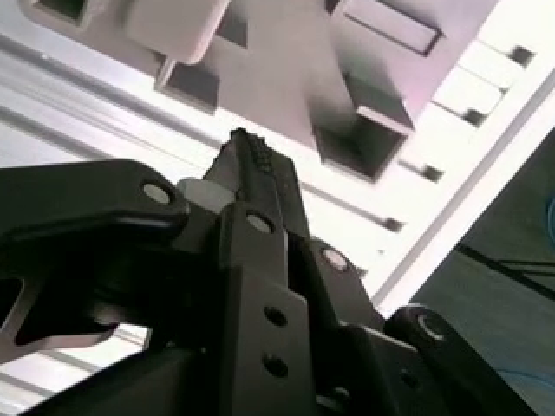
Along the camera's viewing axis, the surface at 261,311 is 96 millimetres out.
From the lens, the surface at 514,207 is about 1433 millimetres away.
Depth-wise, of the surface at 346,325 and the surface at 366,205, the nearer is the surface at 346,325.
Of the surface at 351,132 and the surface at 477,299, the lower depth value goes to the surface at 351,132.
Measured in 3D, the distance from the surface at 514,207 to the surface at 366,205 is 1095 millimetres.
